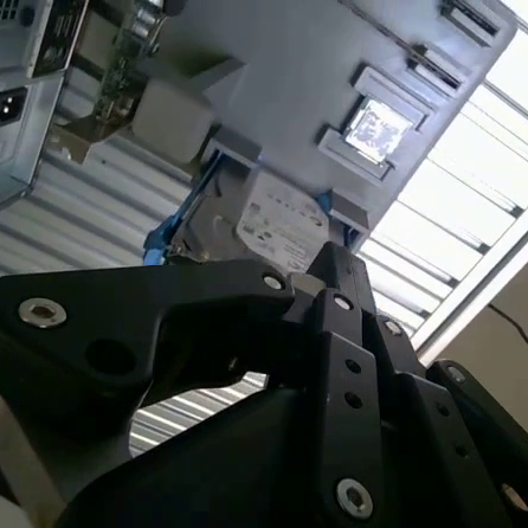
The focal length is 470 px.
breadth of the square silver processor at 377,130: 4 cm
